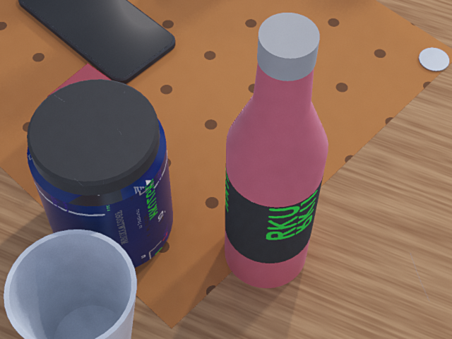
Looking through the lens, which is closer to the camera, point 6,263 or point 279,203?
point 279,203

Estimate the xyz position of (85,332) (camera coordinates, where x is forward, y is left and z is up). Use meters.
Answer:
(0.544, 0.096, -0.111)

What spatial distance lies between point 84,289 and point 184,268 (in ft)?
0.248

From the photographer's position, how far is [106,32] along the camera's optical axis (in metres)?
0.687

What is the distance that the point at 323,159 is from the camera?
45.8 cm

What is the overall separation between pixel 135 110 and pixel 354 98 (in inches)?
9.03

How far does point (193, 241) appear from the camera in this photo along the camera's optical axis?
58.7 cm

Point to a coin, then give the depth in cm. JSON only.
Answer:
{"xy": [433, 59], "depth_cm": 68.1}

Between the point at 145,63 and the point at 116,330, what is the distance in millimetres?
277

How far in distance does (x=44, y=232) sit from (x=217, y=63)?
20.7 centimetres

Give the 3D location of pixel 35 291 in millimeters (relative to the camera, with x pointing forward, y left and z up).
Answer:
(506, 121, -78)

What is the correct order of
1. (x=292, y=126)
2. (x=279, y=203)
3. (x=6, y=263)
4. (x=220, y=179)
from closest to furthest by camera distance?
1. (x=292, y=126)
2. (x=279, y=203)
3. (x=6, y=263)
4. (x=220, y=179)

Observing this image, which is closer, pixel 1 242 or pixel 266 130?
pixel 266 130

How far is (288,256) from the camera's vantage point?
53.0 cm

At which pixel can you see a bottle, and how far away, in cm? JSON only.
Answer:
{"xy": [275, 158], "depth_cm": 43.9}

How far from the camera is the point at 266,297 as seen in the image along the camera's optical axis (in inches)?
22.18

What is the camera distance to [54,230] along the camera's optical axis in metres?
0.549

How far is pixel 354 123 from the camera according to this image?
2.119ft

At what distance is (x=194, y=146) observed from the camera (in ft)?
2.075
